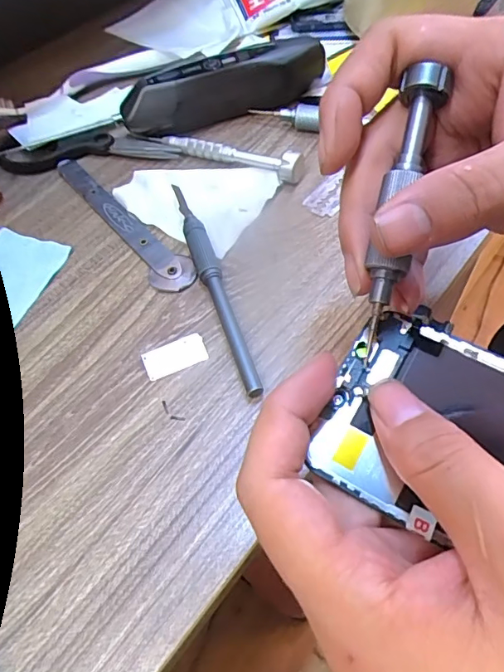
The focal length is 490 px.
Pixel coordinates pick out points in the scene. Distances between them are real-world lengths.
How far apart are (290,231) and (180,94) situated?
12.6 centimetres

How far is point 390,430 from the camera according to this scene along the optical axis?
0.516 ft

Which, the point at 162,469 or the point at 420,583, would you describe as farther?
the point at 162,469

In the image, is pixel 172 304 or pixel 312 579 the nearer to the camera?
pixel 312 579

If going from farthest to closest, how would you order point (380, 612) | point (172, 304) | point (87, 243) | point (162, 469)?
point (87, 243)
point (172, 304)
point (162, 469)
point (380, 612)

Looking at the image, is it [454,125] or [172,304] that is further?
[172,304]

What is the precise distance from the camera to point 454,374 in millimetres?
176

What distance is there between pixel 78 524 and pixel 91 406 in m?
0.055

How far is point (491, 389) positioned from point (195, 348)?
0.451 feet

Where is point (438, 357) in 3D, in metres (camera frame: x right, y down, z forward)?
(0.068, 0.008, 0.178)

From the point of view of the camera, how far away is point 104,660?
0.589 feet

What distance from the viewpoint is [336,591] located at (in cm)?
12.5

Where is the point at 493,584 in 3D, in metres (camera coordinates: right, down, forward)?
(0.058, 0.059, 0.117)

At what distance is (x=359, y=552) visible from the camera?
132mm

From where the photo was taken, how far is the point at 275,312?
0.260 meters

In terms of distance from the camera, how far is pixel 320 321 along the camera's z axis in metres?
0.254

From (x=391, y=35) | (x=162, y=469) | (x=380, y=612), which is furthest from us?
(x=162, y=469)

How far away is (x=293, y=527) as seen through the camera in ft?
0.440

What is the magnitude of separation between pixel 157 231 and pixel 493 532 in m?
0.239

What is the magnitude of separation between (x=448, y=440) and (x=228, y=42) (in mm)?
372

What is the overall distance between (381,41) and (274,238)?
129 millimetres

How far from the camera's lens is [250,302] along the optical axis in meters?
0.265

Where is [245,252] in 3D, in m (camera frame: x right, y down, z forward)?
(-0.004, -0.048, 0.284)
